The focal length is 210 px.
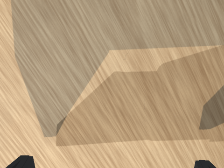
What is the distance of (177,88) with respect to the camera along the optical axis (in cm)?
11.8

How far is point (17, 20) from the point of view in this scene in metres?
0.108

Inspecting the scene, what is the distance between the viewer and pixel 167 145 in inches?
4.98

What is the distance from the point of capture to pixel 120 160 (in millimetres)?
128

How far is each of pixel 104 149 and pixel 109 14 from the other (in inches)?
2.98

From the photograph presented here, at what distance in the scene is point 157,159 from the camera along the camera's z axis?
0.422ft

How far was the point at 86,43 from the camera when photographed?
11.1 cm

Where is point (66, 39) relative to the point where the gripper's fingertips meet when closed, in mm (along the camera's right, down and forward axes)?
(-24, -64, 6)

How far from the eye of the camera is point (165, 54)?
113mm

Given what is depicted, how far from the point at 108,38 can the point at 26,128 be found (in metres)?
0.068

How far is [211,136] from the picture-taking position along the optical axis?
0.126m

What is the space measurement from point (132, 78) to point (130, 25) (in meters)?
0.028

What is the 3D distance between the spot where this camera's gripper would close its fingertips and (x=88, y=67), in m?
0.052

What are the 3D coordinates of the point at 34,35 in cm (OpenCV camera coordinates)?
(-3.9, -2.5, 11.0)

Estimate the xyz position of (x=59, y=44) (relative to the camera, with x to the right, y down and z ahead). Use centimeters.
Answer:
(-2.7, -2.0, 11.2)

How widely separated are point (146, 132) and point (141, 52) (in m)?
0.046

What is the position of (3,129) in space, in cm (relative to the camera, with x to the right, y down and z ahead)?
(-6.1, 2.5, 12.3)

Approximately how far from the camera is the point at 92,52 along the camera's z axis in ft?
0.370

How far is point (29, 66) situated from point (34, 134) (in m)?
0.039

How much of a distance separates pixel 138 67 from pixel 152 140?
0.044m
